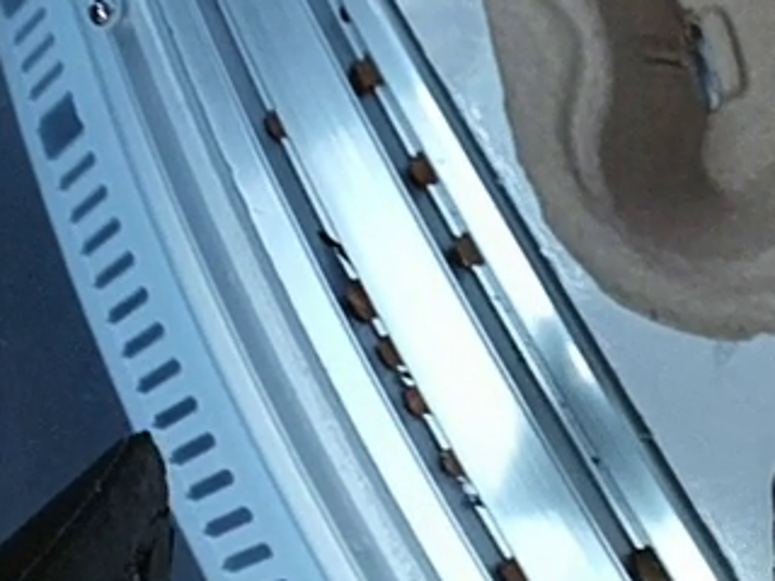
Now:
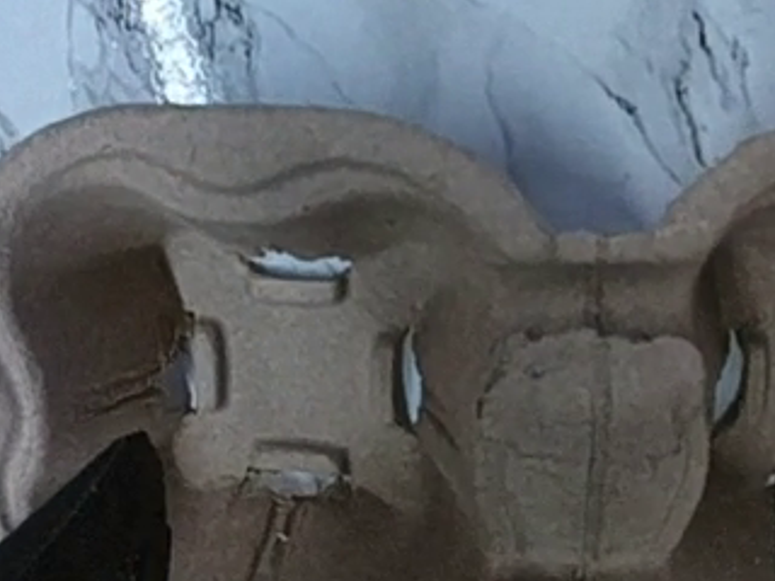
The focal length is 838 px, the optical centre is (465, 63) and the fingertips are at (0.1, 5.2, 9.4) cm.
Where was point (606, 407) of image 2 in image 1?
out of view
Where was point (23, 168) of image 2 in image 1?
out of view
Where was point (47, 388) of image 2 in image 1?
[602, 14]
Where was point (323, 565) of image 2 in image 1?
out of view
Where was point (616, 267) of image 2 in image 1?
out of view
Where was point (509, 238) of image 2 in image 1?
out of view
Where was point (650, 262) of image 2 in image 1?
out of view
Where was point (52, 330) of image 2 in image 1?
out of view
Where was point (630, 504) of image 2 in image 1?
out of view
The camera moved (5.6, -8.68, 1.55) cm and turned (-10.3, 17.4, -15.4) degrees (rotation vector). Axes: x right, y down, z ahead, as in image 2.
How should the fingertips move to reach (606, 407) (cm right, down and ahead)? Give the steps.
In image 1: out of view, so can't triangulate
Estimated depth ≈ 10.7 cm
Right of the camera ≈ 1.9 cm
Down from the camera ≈ 4.7 cm
From the fingertips = (right, down, depth) − fingertips = (1.9, 4.7, 10.7) − (0.1, 5.2, 9.4) = (1.8, -0.5, 1.3) cm
If I closed now, would that point be between the fingertips? maybe
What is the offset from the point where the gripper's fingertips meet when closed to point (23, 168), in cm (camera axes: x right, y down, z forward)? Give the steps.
In image 1: out of view, so can't triangulate
Estimated depth ≈ 11.8 cm
Right of the camera ≈ -6.9 cm
Down from the camera ≈ 1.6 cm
From the fingertips = (right, down, depth) − fingertips = (-6.9, 1.6, 11.8) − (0.1, 5.2, 9.4) = (-7.0, -3.6, 2.4) cm
If I closed now, would that point be between the fingertips? no
